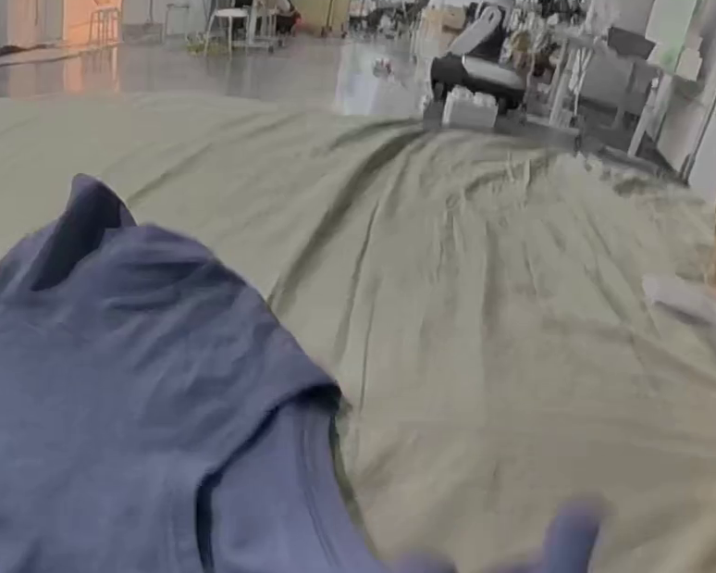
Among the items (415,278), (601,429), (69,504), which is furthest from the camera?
(415,278)

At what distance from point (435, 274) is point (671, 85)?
4.010 metres

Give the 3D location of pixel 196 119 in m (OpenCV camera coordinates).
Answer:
(-0.266, -0.276, 0.825)

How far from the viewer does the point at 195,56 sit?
195.95 inches

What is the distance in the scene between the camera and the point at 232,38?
17.296 ft

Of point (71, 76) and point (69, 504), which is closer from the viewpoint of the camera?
point (69, 504)

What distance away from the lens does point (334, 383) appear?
0.302 m

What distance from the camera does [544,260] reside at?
493 millimetres

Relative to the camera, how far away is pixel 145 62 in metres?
4.746

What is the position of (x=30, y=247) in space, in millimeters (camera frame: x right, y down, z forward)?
(-268, -44, 386)

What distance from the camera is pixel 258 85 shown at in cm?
390.3

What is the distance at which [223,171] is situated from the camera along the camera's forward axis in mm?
609

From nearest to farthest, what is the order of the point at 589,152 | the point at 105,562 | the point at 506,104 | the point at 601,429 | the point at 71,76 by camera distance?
the point at 105,562 < the point at 601,429 < the point at 589,152 < the point at 506,104 < the point at 71,76

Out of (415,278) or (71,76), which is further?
(71,76)

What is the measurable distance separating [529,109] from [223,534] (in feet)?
13.917

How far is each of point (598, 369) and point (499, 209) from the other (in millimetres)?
290

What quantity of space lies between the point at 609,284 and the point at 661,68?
345.7 centimetres

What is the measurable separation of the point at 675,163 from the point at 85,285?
12.526 feet

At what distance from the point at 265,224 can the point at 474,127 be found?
9.936 ft

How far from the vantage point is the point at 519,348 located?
36.3 cm

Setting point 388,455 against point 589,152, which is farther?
point 589,152

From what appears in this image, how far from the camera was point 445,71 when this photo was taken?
12.169 ft

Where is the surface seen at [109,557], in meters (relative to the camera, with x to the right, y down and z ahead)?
(-0.117, 0.113, 0.200)
